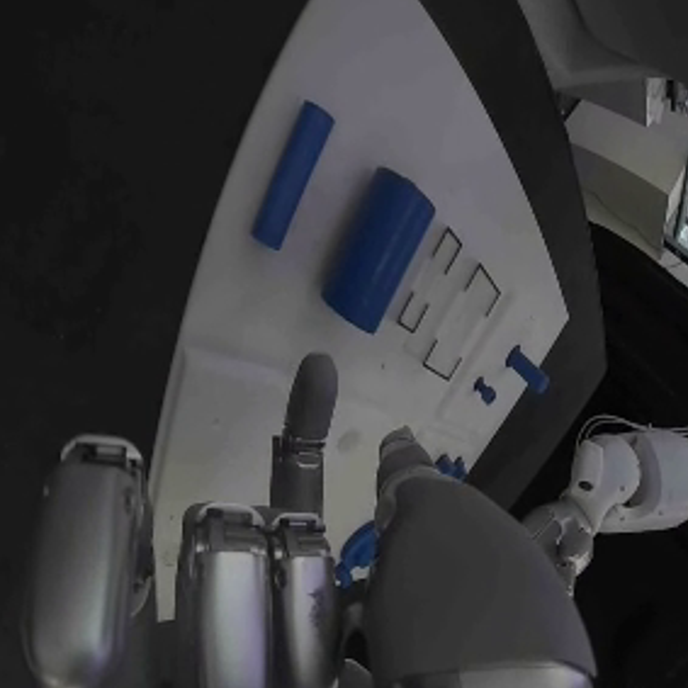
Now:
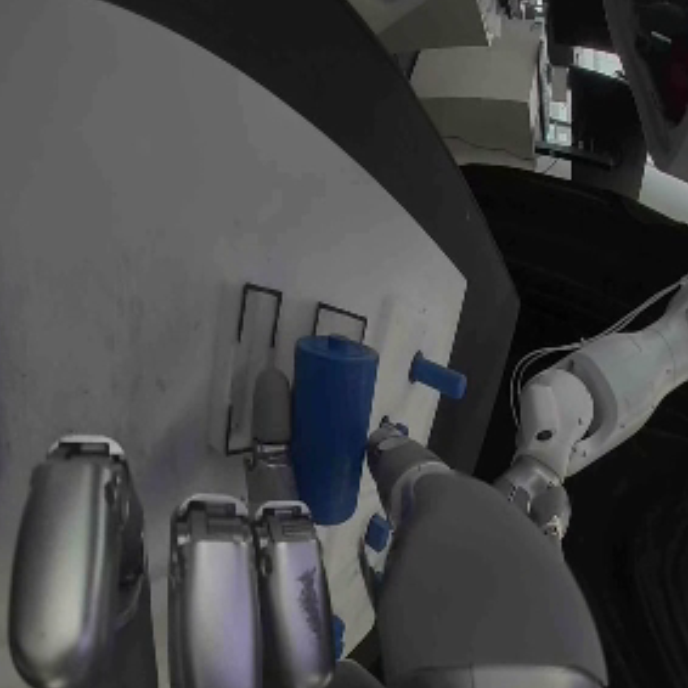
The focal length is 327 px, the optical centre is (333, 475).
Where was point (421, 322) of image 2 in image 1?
[527, 325]
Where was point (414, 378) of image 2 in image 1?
[509, 363]
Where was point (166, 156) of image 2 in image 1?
[428, 127]
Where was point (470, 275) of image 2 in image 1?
[573, 313]
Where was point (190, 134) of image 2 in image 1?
[442, 122]
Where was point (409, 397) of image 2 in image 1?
[502, 377]
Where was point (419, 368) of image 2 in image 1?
[515, 358]
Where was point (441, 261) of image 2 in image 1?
[554, 288]
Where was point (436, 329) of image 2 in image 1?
[536, 337]
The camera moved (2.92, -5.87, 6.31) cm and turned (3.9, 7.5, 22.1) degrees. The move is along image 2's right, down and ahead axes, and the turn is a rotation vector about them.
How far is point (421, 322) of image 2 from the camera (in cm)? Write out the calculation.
In image 1: (527, 325)
Lens distortion: too large to triangulate
Depth by eye ≈ 23.8 cm
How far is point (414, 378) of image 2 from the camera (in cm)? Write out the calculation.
In image 1: (509, 363)
Lens distortion: too large to triangulate
Depth by eye ≈ 24.6 cm
